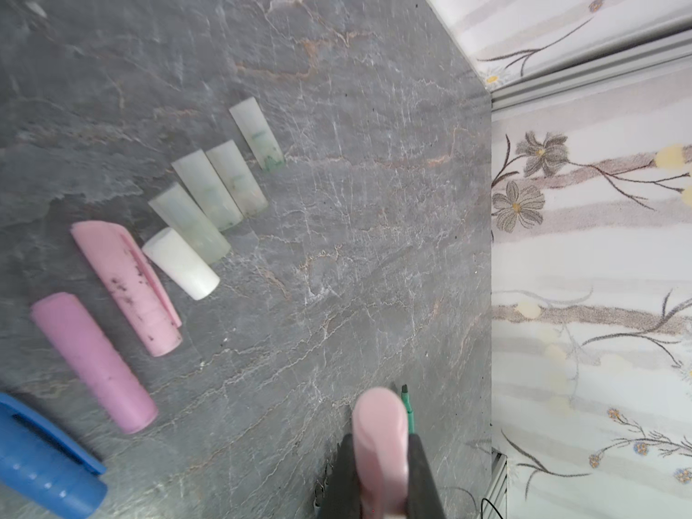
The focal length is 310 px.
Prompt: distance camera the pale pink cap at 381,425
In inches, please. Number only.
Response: 2.6

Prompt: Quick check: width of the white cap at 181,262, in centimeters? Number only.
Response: 1.5

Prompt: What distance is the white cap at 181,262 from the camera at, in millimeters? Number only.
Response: 141

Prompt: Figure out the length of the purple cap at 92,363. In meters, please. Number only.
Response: 0.058

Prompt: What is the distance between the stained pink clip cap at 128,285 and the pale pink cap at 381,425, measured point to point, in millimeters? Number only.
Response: 123

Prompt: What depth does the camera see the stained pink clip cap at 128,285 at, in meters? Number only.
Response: 0.126

